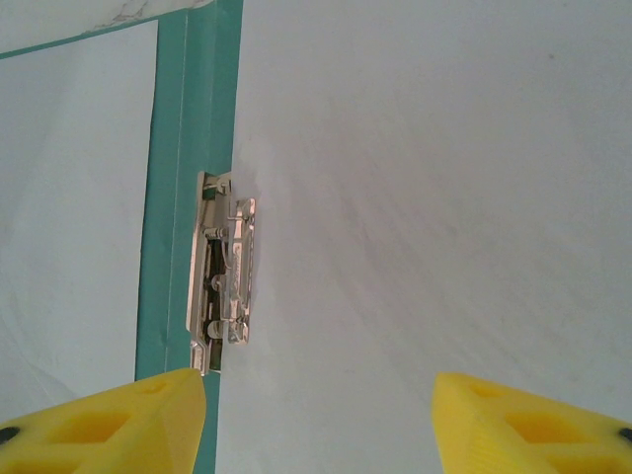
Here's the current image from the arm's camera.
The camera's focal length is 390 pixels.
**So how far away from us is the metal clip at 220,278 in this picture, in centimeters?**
About 19.3 centimeters.

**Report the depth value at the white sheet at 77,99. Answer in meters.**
About 0.251 meters.

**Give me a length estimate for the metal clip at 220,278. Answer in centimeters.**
About 9.8 centimeters.

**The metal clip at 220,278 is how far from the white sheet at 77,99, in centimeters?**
About 16.6 centimeters.

